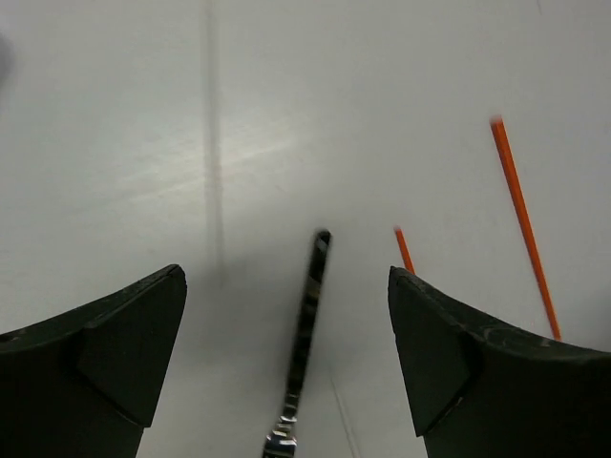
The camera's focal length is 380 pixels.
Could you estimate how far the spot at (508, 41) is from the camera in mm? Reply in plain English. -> Roughly 288 millimeters.
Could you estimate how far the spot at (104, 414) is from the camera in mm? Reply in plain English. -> Roughly 89 millimeters.
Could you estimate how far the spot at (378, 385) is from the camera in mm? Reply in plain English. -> Roughly 287 millimeters.
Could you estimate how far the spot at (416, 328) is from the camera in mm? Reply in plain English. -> Roughly 109 millimeters.
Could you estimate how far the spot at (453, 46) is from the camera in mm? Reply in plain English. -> Roughly 281 millimeters.
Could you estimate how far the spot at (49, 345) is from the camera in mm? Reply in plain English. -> Roughly 71 millimeters.
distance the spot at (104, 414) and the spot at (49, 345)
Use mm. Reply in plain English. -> About 28 millimeters apart.
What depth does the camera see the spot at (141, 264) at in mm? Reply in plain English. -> The spot at (141, 264) sits about 253 millimeters away.
